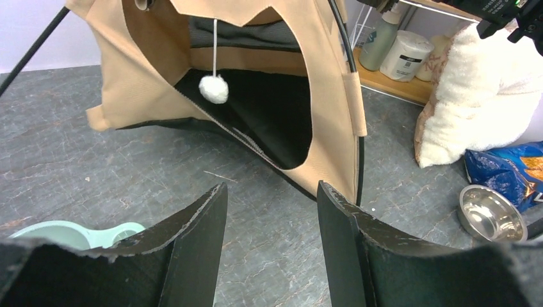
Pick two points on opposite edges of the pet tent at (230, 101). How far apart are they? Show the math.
Actual size: about 32.1 cm
Edge pixels: (102, 101), (362, 101)
Size in the image = 362 - 102 = 260 px
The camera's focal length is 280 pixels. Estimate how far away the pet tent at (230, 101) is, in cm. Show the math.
Distance from the camera = focal length * actual size / size in the image = 280 * 32.1 / 260 = 34.6 cm
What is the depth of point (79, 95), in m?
0.59
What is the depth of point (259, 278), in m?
0.44
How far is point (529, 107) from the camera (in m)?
0.66
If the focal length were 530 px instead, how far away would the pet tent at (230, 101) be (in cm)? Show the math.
Distance from the camera = focal length * actual size / size in the image = 530 * 32.1 / 260 = 65.4 cm
